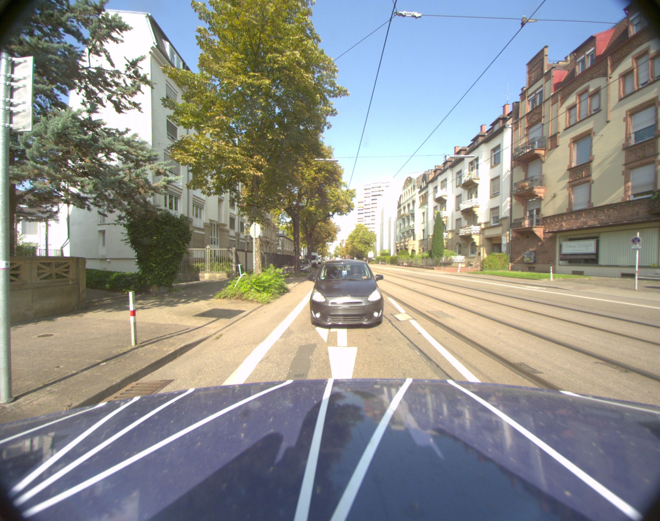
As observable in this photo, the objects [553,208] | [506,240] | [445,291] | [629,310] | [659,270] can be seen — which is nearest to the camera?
[629,310]

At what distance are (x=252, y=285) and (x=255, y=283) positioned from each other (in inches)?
5.2

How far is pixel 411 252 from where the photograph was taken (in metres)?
52.2

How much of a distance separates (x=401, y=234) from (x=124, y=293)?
59125 millimetres

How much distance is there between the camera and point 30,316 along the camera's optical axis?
5.05 metres

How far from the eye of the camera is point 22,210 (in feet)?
19.8

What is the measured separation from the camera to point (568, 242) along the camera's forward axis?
62.6 feet

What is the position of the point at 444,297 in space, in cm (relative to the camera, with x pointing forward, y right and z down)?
(940, 461, 138)

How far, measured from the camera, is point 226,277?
16466 millimetres

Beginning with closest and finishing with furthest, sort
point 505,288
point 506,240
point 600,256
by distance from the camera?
point 505,288
point 600,256
point 506,240

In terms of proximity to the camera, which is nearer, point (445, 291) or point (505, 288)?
point (445, 291)

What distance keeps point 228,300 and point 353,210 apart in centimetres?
2829

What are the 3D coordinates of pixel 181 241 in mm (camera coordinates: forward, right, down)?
(9234, -5978, -858)

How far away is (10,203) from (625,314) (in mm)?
16442

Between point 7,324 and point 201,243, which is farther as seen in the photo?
point 201,243

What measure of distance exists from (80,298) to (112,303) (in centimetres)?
192

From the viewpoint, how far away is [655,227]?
13725 mm

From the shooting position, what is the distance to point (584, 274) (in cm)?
1749

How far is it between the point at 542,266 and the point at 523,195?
7133 millimetres

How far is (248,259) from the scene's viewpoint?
64.8 ft

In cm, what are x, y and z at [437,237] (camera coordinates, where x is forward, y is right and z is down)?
(2978, 1359, -323)

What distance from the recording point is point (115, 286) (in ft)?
30.9

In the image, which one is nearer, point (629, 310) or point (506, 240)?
point (629, 310)
